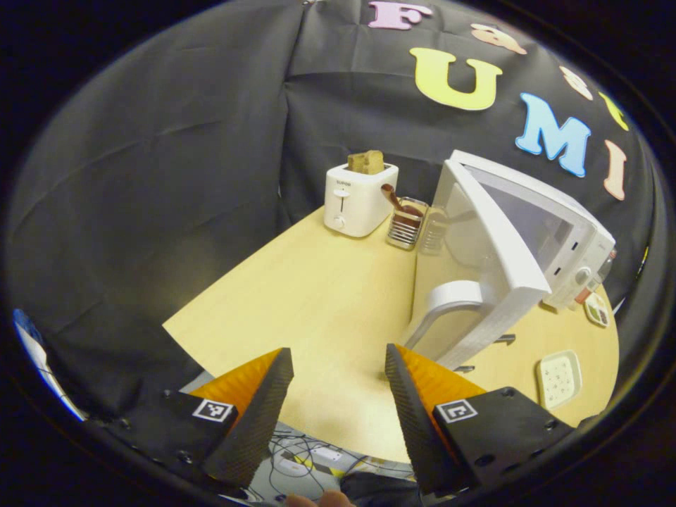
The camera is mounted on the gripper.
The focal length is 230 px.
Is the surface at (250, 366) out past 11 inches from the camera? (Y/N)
N.
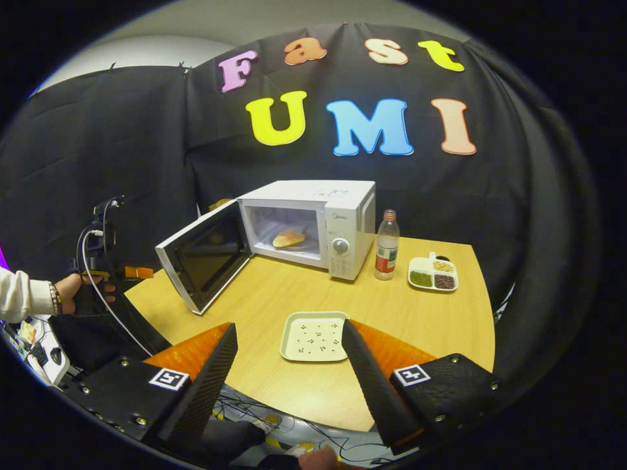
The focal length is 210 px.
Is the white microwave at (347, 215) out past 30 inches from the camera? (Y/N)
N.
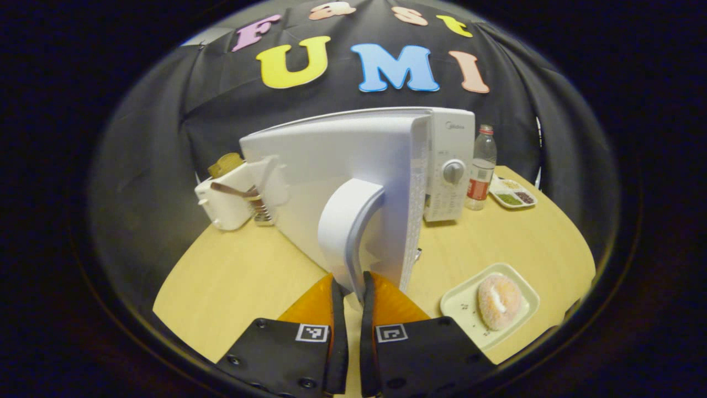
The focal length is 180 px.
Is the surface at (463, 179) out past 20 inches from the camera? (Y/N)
N.
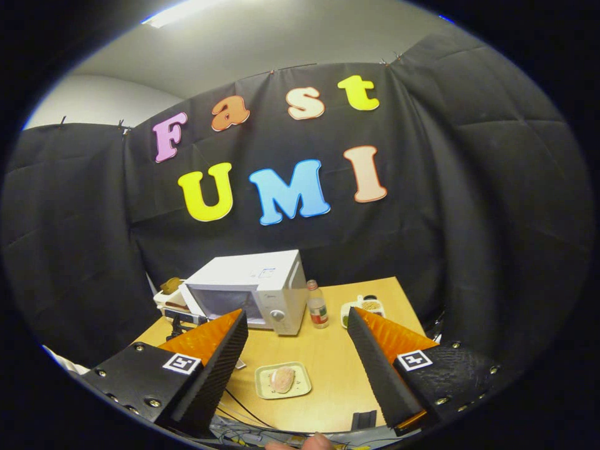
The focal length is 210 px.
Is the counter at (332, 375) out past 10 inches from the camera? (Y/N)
Y.
